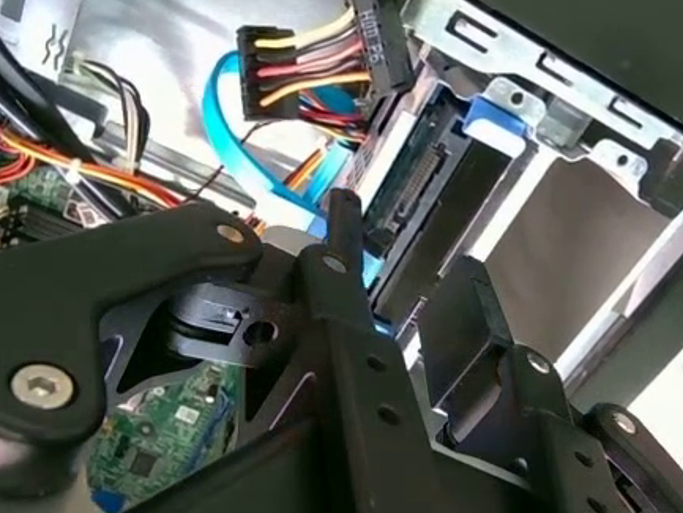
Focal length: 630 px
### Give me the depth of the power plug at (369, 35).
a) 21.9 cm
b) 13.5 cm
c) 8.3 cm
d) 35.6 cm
b

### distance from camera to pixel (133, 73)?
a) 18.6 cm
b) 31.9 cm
b

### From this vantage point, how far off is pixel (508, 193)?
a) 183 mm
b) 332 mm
a

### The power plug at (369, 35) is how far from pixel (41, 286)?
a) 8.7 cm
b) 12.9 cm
a

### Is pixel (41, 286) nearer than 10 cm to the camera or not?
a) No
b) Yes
b

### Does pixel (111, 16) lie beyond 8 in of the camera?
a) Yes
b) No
a

